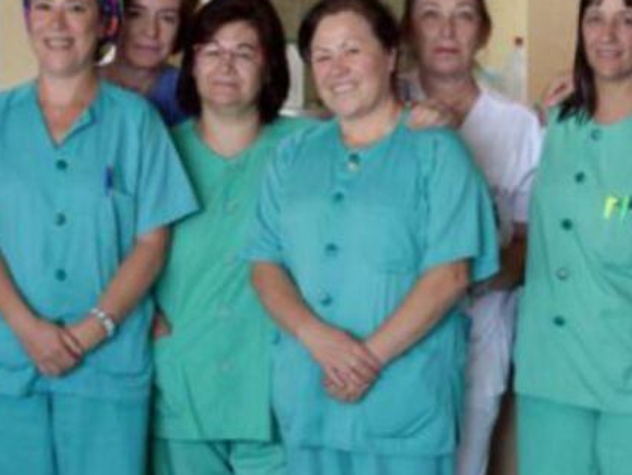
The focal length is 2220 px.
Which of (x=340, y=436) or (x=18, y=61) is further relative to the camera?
(x=18, y=61)

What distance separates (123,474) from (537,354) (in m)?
0.77

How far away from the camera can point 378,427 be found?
3.84 m

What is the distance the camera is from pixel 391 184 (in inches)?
152

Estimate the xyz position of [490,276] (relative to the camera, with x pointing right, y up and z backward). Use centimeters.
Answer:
(31, -7, -398)

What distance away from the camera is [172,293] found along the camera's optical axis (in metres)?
4.05

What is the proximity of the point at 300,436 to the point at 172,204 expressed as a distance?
0.47 meters

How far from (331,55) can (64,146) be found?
50 centimetres

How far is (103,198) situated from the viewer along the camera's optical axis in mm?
3932

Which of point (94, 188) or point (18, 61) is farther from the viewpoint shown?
point (18, 61)

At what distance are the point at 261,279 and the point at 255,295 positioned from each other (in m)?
0.13

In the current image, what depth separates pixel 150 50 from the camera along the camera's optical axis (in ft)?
14.2

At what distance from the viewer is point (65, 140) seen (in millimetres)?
3953

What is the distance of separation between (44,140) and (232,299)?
1.47ft

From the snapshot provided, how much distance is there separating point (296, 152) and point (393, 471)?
1.92 ft

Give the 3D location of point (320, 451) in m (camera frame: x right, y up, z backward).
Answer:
(0.01, -0.38, -3.91)

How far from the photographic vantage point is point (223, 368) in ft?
13.2

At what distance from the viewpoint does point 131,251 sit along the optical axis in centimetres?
396

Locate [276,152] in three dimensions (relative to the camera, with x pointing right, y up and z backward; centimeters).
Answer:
(-7, 15, -398)

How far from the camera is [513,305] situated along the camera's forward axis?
4.20 metres
